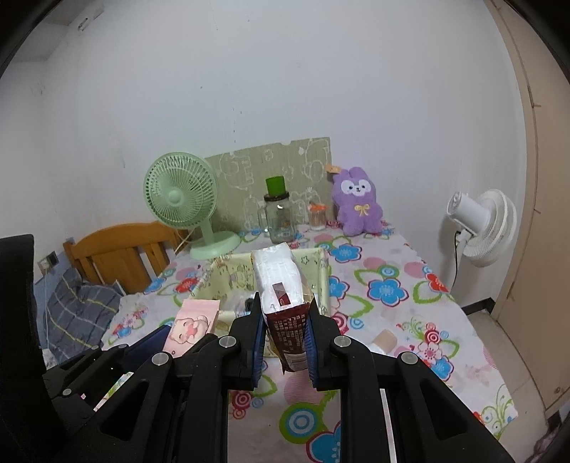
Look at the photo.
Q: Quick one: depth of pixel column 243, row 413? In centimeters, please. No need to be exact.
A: Depth: 21 cm.
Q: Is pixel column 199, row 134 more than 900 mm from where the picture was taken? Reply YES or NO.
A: NO
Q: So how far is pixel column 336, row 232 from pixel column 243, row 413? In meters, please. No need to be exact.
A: Best guess: 0.54 m.
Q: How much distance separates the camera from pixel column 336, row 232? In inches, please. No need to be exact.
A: About 25 in.
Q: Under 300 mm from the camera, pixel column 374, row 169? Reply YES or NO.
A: NO
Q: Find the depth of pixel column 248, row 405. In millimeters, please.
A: It's about 222 mm away.
